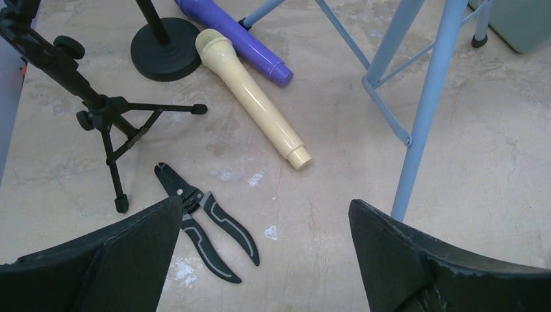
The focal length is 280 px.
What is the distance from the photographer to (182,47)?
16.06 inches

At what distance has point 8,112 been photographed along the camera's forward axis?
0.402 meters

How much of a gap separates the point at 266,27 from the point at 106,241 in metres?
0.429

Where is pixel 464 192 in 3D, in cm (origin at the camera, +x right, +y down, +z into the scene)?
(23.6, 4.5, 35.5)

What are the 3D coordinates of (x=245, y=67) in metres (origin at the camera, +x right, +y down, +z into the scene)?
(-0.049, -0.133, 0.416)

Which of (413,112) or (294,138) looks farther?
(413,112)

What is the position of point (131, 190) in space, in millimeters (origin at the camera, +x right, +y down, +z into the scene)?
(-187, 42, 354)

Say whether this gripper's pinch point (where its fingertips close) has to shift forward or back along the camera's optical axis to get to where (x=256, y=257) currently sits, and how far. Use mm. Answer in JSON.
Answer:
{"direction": "forward", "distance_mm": 173}

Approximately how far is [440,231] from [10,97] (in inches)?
24.63

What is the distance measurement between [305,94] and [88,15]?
379 mm

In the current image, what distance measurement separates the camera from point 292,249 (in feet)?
1.086

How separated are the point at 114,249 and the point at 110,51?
444 mm

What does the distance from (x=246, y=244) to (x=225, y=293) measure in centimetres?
5.8

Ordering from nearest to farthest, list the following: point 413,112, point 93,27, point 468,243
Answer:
1. point 468,243
2. point 413,112
3. point 93,27

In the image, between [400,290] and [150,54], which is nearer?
[400,290]

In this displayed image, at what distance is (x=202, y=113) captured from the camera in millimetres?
387

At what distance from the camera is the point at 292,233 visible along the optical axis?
33.7cm

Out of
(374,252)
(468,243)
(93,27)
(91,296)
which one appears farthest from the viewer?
(93,27)

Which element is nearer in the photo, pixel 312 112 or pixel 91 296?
pixel 91 296

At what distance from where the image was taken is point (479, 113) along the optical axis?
39.3 centimetres

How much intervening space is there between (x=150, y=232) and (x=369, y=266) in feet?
0.294

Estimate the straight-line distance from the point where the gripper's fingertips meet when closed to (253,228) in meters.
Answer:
0.202

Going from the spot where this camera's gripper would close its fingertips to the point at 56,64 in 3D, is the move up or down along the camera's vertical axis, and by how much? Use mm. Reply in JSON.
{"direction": "up", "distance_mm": 100}

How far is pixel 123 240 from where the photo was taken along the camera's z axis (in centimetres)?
9.0

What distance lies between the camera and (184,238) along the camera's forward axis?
1.092ft

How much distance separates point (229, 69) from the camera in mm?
375

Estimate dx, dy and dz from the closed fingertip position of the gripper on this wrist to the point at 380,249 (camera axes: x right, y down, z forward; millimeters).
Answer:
(45, 10, -44)
